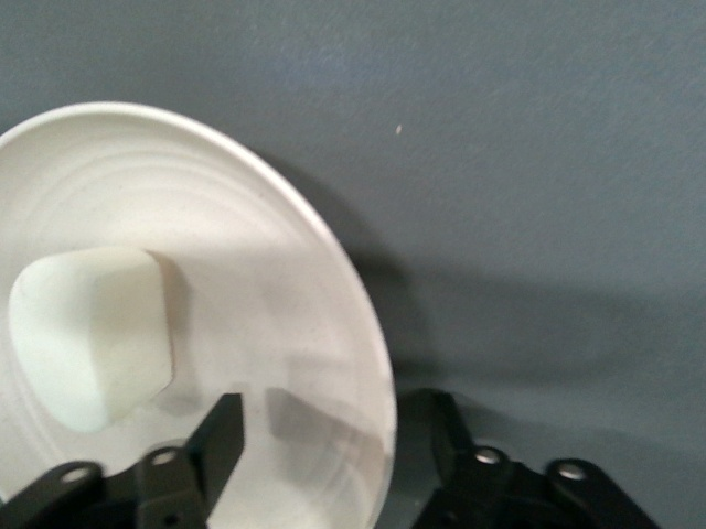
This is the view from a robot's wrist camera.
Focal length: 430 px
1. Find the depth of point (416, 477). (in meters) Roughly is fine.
About 0.17 meters
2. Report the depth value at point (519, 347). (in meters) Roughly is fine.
About 0.15 meters
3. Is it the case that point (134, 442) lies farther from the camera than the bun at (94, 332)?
Yes
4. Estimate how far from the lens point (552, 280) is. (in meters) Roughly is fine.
About 0.14 meters
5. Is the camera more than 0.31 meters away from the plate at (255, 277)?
No
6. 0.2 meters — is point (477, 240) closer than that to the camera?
Yes
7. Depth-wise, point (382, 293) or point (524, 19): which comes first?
Point (524, 19)
